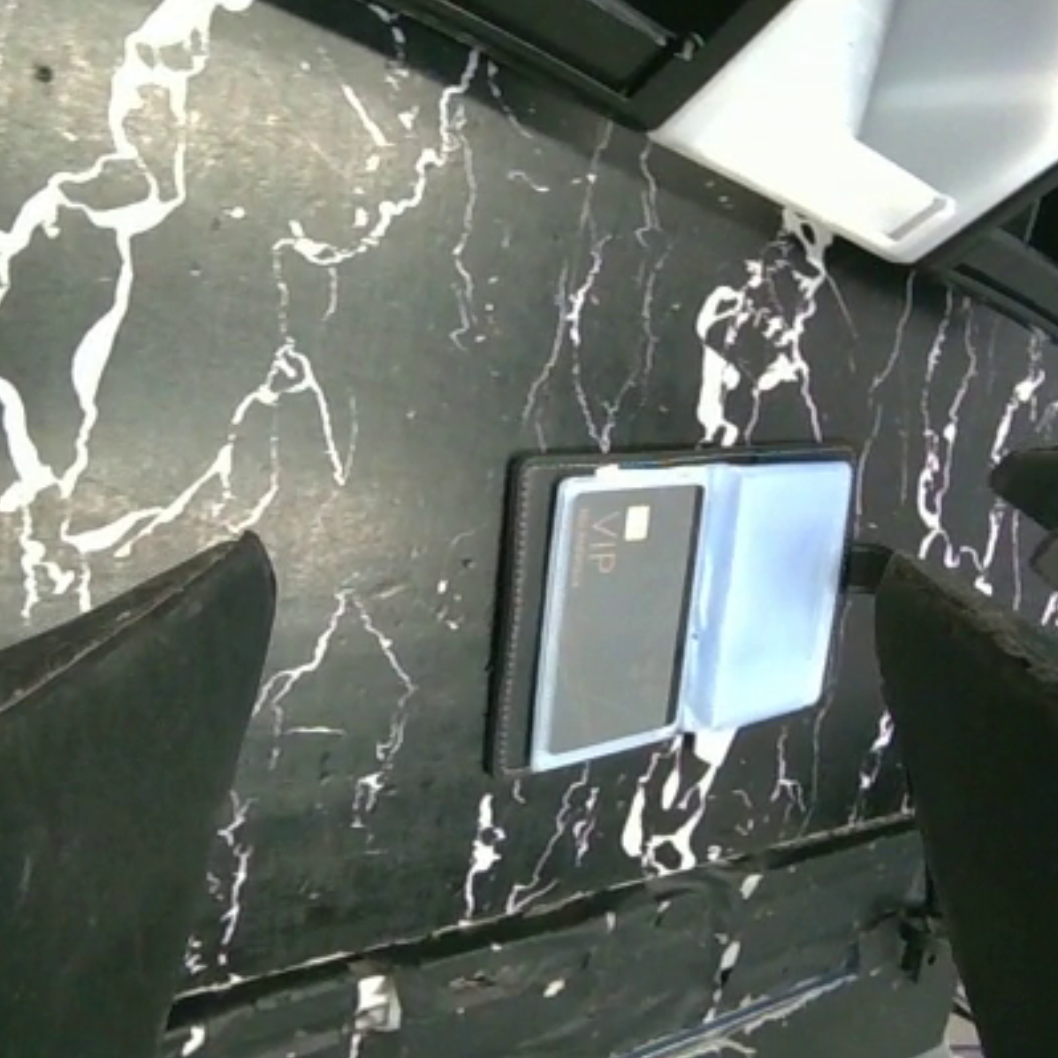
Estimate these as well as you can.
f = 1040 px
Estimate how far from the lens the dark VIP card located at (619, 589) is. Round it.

Looks like 0.33 m.

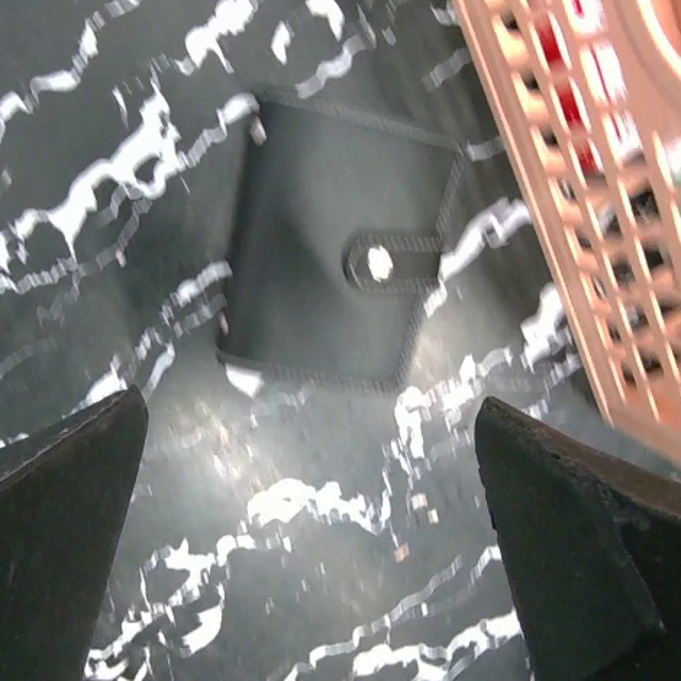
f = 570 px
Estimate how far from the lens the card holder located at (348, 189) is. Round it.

Looks like 0.23 m.

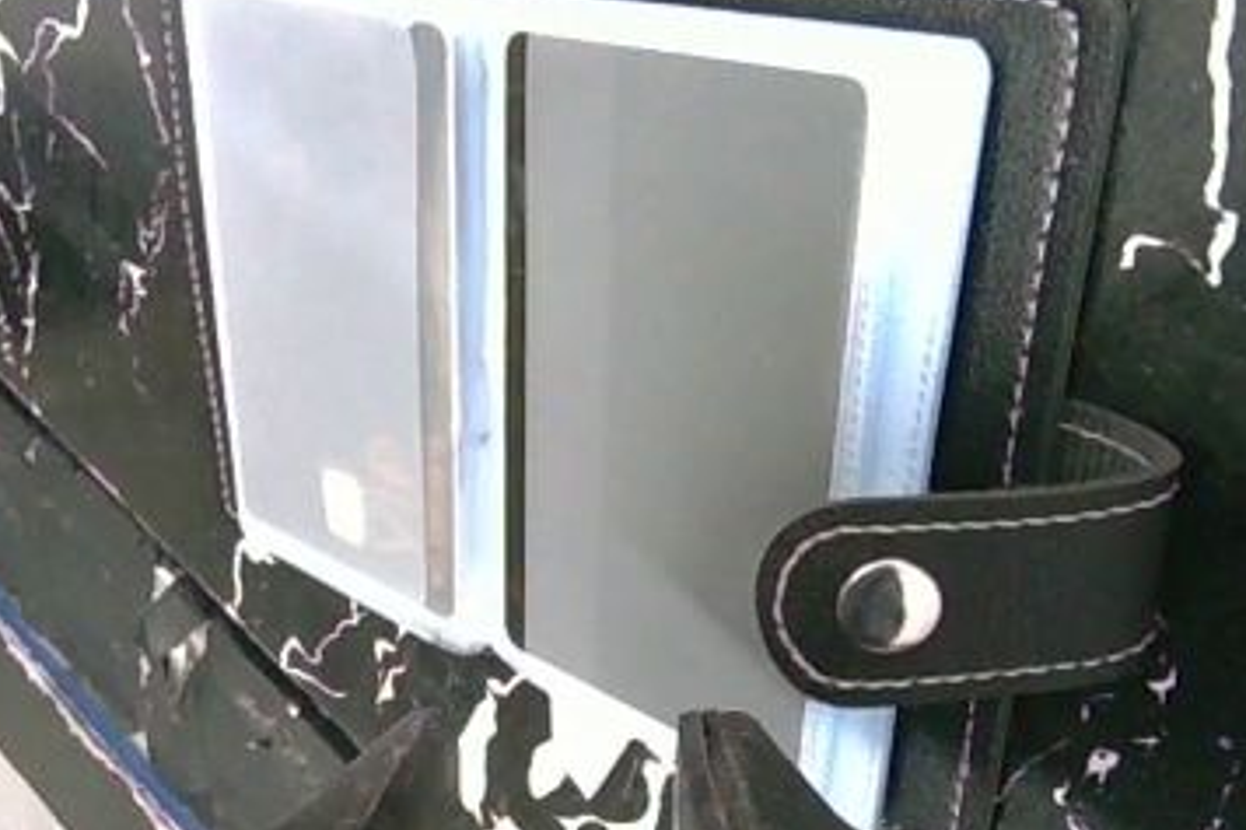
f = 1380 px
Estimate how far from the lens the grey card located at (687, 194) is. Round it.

Looks like 0.16 m.

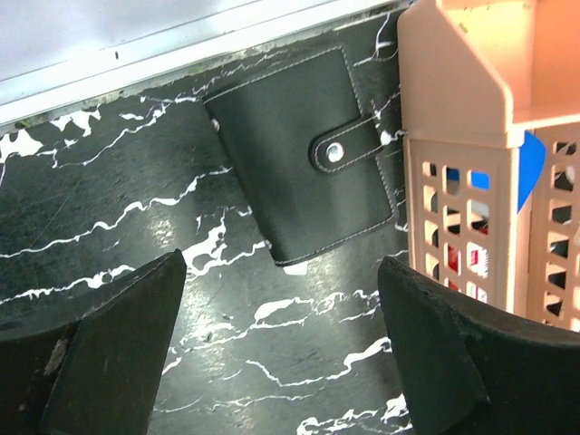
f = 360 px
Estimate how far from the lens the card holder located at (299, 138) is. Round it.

Looks like 0.19 m.

